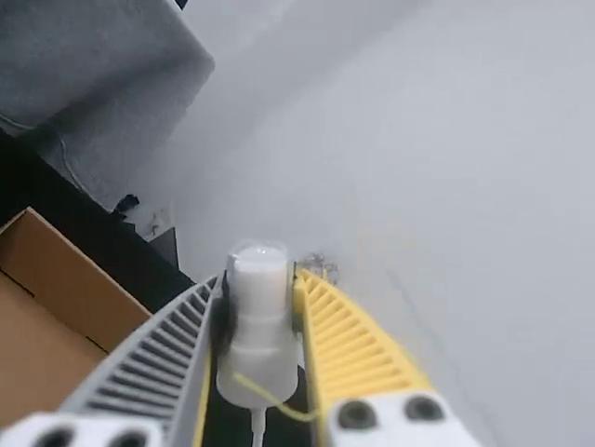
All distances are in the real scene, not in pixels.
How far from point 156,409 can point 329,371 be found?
0.036 m

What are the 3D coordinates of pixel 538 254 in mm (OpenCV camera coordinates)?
(386, 55, 655)

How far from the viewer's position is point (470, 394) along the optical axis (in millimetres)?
630

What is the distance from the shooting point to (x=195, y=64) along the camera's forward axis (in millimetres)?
660

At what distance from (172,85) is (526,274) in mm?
619

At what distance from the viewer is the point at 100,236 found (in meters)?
0.469

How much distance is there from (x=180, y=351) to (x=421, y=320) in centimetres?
69.6

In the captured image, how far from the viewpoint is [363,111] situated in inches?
38.61

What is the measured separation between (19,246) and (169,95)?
15.91 inches

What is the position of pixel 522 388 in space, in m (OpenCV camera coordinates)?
(0.325, 0.237, 0.591)

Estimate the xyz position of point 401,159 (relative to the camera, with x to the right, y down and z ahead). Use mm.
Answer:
(235, -123, 885)

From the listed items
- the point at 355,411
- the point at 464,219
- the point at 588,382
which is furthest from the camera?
the point at 464,219

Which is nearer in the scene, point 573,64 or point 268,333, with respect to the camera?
point 268,333

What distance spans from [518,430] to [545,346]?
0.393 feet

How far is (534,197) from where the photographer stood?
699mm

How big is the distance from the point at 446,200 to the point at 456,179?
0.046 meters

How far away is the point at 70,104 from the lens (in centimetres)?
61.9

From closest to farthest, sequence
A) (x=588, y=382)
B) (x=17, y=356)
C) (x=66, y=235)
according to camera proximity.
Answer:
(x=17, y=356) < (x=66, y=235) < (x=588, y=382)

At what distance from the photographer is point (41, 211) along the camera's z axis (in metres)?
0.411

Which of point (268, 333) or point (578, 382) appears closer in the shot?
point (268, 333)

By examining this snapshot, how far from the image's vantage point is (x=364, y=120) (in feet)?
3.183

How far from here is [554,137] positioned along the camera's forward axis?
728mm

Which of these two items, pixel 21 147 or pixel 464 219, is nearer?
pixel 21 147
